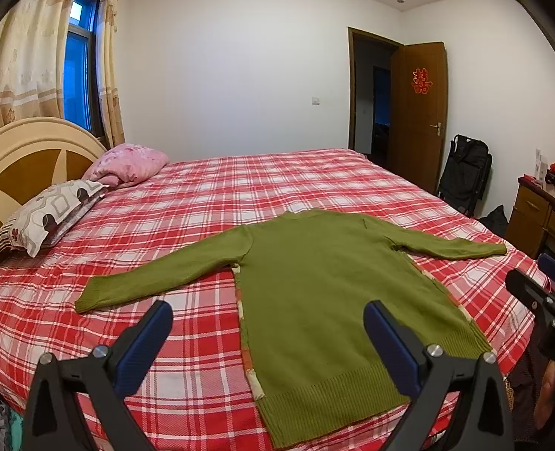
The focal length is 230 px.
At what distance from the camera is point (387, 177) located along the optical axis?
108.0cm

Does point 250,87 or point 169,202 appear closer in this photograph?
point 169,202

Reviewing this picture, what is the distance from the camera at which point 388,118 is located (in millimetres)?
3768

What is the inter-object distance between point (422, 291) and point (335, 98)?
8.147 ft

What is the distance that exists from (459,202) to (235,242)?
7.403 feet

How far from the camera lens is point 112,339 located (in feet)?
0.896

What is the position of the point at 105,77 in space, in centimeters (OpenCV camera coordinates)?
(-129.8, -117.5, 109.4)

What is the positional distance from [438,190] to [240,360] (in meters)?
2.629

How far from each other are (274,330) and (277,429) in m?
0.156

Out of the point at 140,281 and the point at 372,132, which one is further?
the point at 372,132

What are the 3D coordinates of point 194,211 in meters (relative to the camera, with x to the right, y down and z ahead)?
(-0.267, -0.048, 0.702)

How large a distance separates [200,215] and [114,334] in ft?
1.495

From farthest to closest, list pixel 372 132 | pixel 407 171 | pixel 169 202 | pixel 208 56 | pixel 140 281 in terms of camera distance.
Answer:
pixel 372 132, pixel 407 171, pixel 208 56, pixel 169 202, pixel 140 281

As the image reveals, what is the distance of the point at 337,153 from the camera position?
1.593 metres

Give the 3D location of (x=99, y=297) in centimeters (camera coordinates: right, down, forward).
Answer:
(-35.1, 13.9, 33.5)

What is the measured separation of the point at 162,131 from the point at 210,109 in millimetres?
512

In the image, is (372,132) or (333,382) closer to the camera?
(333,382)

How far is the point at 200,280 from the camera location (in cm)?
42.7

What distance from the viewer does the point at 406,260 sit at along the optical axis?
46.3 cm

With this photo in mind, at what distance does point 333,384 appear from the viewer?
241 millimetres

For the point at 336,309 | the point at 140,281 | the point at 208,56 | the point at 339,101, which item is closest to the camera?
the point at 336,309

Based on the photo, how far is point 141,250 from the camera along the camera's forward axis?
0.514 metres

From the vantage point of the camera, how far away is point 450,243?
510mm
